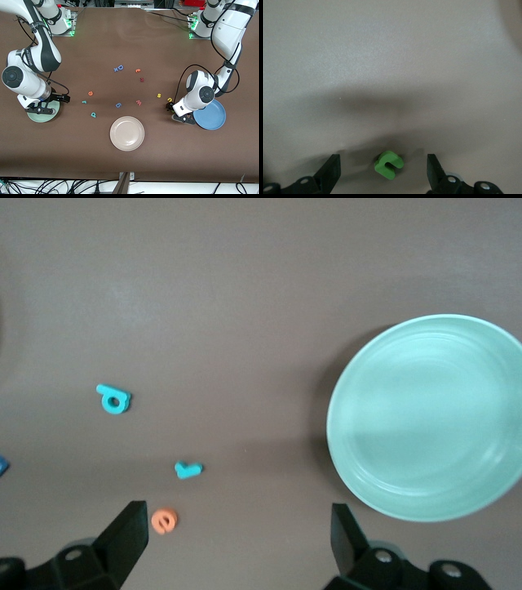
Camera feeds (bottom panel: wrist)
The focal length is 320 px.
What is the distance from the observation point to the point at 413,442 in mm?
314

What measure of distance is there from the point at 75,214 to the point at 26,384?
0.172m

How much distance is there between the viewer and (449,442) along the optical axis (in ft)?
1.029

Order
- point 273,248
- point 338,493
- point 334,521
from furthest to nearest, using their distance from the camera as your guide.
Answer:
point 338,493
point 273,248
point 334,521

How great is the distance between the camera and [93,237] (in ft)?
0.950

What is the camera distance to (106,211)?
285 mm

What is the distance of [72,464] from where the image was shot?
333mm

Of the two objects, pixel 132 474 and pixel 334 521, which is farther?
pixel 132 474

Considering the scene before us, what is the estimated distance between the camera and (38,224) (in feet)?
0.948

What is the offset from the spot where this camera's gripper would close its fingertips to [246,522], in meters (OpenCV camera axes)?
(-0.007, 0.077, 0.176)

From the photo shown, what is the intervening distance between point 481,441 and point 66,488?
43.5 cm

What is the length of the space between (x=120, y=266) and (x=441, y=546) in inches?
17.08

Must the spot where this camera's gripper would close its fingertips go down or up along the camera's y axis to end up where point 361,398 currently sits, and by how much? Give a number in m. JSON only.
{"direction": "up", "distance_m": 0.057}

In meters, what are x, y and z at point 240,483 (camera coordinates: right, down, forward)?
(-0.023, 0.093, 0.331)

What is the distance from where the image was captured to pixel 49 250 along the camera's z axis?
0.961 ft

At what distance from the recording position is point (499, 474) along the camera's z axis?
0.997ft

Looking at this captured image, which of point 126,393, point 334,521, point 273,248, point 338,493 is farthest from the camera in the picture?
point 338,493

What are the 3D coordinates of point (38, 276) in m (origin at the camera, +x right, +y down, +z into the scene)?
(-0.214, -0.113, 0.297)

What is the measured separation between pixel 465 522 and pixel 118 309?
41.6 cm

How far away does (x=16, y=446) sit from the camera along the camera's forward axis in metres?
0.330

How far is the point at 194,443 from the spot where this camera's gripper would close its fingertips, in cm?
17.2

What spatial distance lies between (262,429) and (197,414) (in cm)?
6.7

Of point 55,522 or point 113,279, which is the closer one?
point 113,279

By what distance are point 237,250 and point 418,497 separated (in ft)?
0.982

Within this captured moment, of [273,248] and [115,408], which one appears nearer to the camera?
[273,248]

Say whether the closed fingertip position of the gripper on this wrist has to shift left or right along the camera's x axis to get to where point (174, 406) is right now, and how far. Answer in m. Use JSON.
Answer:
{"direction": "left", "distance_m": 0.079}

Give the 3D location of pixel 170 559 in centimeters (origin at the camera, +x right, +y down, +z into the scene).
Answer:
(-10.4, 18.3, 35.0)
